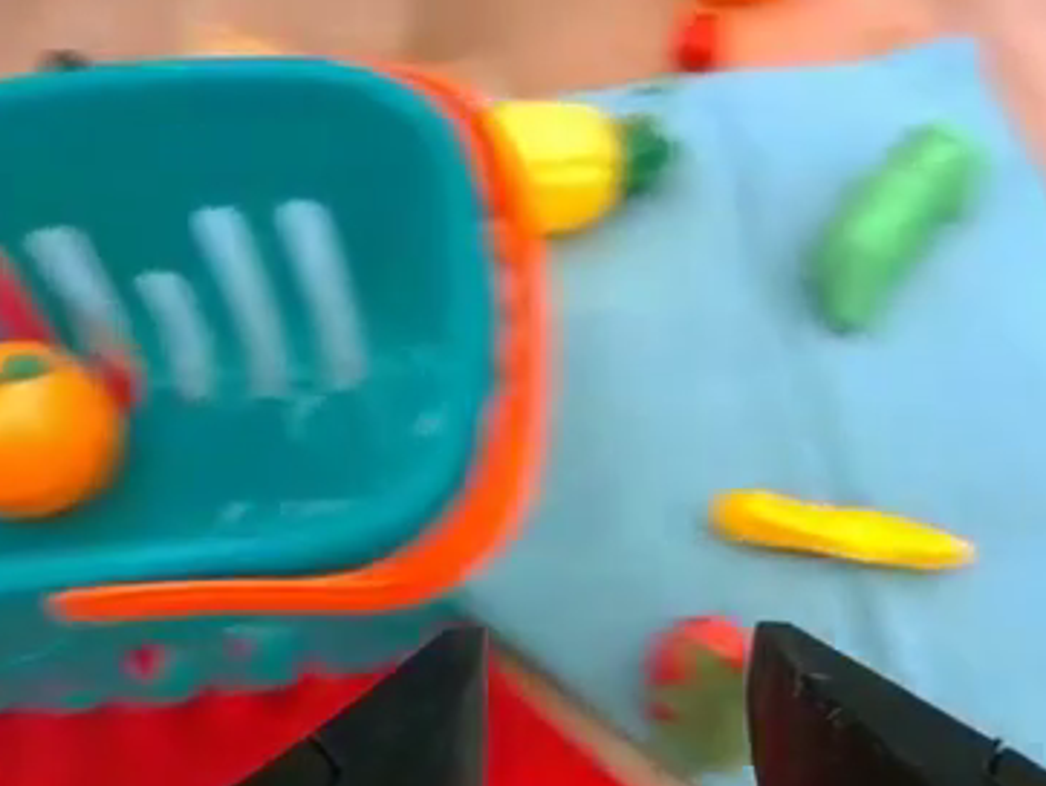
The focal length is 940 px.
Question: After mirroring the image horizontally, which of the two has the larger x coordinate, the cucumber or the orange at pixel x=13, y=426?
Answer: The orange.

Question: In 'from the camera, the orange at pixel x=13, y=426 is on the ___ of the cucumber', which option is incorrect, left or right?
Answer: Right.

